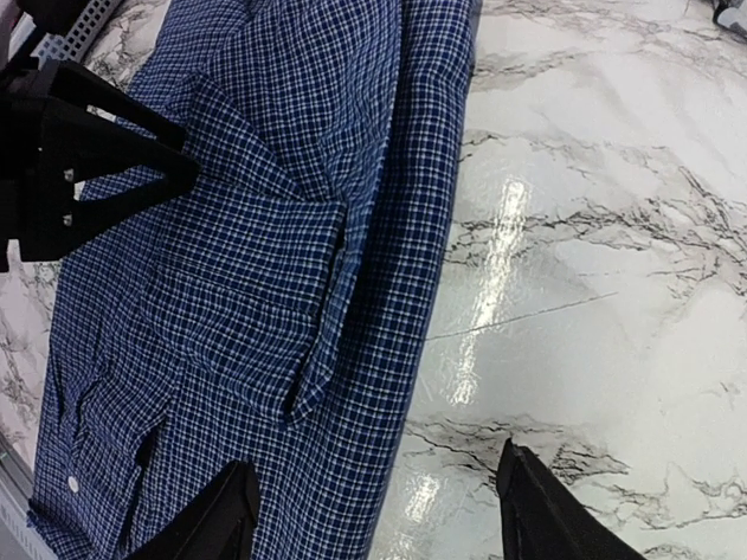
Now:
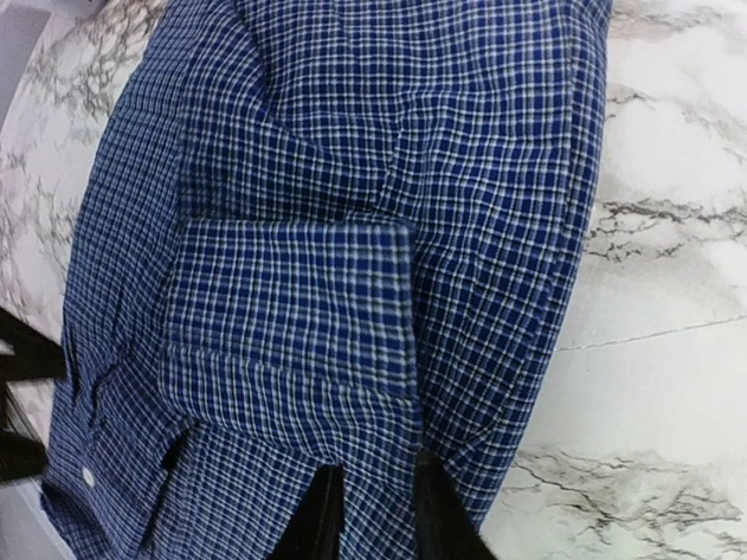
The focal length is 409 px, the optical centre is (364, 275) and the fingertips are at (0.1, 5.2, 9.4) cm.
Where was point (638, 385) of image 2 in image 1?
[504, 360]
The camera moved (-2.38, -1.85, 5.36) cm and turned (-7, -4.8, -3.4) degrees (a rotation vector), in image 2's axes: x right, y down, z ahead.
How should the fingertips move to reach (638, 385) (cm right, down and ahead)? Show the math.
Same point in image 1: (504, 360)
Lens distortion: too large to triangulate
Depth ≈ 12.5 cm
Right of the camera ≈ 10.2 cm
Down from the camera ≈ 4.1 cm
Offset = (right, down, depth) - fingertips = (10.2, 4.1, 12.5) - (0.1, 5.2, 9.4) = (10.1, -1.1, 3.1) cm
Between the fingers? no
